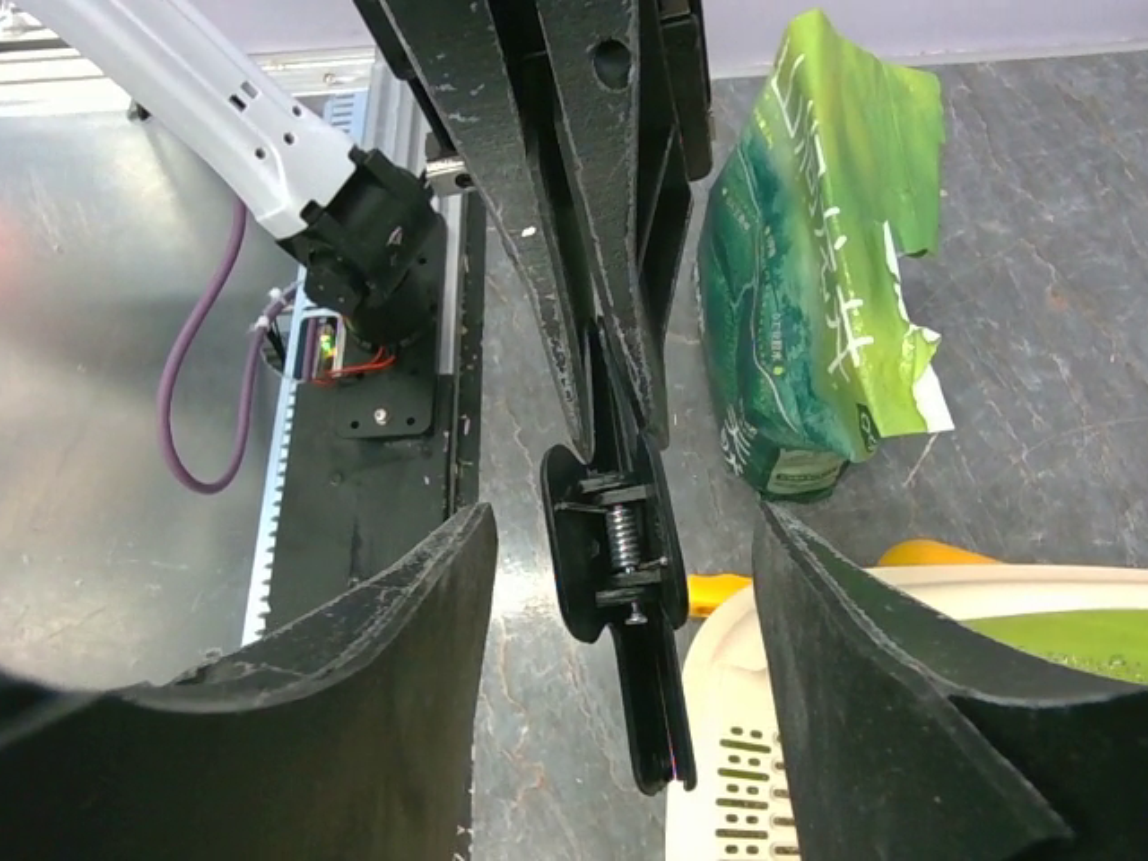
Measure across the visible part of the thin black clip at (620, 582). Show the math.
True span ≈ 8.1 cm
Edge pixels: (590, 393), (655, 793)
Span in pixels = √((655 - 590)² + (793 - 393)²) = 405 px
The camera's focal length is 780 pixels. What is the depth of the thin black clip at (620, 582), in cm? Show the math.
Distance from the camera = focal length × true span / span in pixels = 780 × 8.1 / 405 = 15.6 cm
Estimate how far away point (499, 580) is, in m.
0.509
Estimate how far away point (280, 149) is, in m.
0.428
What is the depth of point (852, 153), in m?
0.398
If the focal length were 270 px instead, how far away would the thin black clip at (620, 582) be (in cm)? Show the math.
Distance from the camera = focal length × true span / span in pixels = 270 × 8.1 / 405 = 5.4 cm
